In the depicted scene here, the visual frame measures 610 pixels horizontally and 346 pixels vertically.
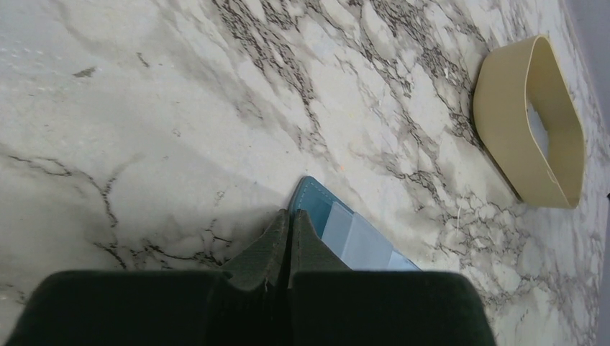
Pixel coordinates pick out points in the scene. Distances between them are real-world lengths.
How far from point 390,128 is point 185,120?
13.1 cm

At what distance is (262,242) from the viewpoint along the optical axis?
3.94 inches

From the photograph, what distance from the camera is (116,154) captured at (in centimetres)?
11.1

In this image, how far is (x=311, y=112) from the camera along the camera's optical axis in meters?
0.165

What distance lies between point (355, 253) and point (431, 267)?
0.088m

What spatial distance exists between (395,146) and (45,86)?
18.0 centimetres

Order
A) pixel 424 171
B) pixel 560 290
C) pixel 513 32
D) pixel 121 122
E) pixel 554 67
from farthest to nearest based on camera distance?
pixel 560 290
pixel 513 32
pixel 554 67
pixel 424 171
pixel 121 122

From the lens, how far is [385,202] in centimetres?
20.1

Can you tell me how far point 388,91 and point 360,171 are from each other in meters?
0.059

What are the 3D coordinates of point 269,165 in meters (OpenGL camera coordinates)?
(-0.018, 0.005, -0.149)

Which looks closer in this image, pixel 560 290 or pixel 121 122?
pixel 121 122

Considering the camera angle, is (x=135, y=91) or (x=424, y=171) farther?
(x=424, y=171)

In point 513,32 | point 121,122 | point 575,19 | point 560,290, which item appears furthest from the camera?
point 575,19

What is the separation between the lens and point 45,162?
0.099 meters

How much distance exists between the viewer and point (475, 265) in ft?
0.912

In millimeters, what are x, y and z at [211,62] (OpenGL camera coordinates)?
(-41, 48, -132)

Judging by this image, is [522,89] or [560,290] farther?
[560,290]

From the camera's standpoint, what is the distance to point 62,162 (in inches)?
3.98

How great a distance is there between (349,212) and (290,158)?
0.049m

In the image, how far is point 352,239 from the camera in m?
0.180

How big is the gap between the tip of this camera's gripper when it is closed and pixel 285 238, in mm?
40

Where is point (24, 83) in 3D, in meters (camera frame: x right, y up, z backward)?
(-0.088, 0.029, -0.096)

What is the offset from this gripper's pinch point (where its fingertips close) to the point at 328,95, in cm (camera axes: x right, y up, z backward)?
(1.9, 6.4, -2.3)

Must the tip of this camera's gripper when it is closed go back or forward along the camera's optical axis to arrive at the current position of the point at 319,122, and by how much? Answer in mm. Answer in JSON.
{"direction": "forward", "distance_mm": 19}

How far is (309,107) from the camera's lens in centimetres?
16.4

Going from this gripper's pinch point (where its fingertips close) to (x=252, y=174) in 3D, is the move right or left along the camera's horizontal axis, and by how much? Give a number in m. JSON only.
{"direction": "left", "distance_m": 0.018}

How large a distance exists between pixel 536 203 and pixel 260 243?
1.129 ft
